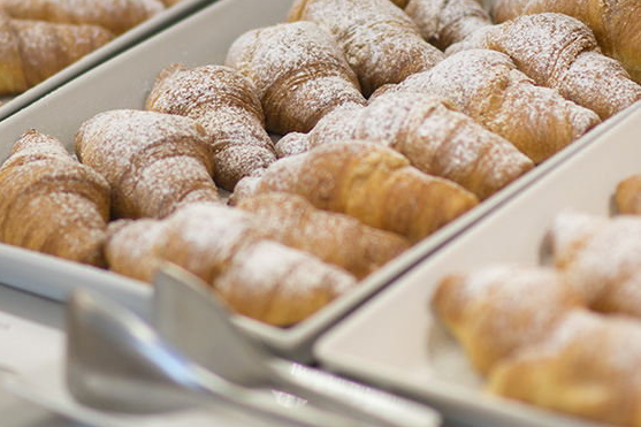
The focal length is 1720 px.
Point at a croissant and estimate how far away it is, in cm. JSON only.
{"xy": [230, 262], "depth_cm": 77.5}
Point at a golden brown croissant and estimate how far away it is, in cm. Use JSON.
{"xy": [425, 139], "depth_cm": 85.1}
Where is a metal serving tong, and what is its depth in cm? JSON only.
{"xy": [180, 380], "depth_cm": 71.9}
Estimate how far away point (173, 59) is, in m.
1.05
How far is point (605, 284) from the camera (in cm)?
74.8
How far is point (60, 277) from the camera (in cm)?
81.3
